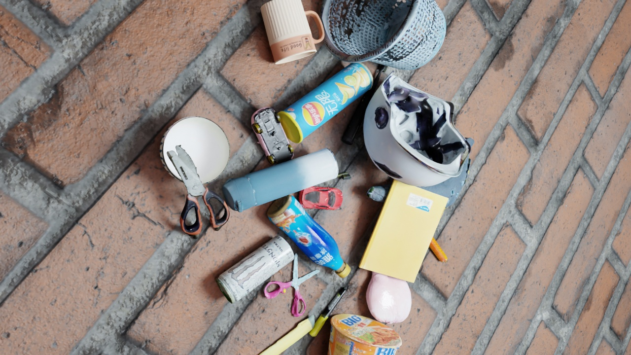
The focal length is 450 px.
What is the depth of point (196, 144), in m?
0.752
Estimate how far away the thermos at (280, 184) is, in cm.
86.0
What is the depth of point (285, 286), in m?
0.916
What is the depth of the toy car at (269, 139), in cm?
87.6
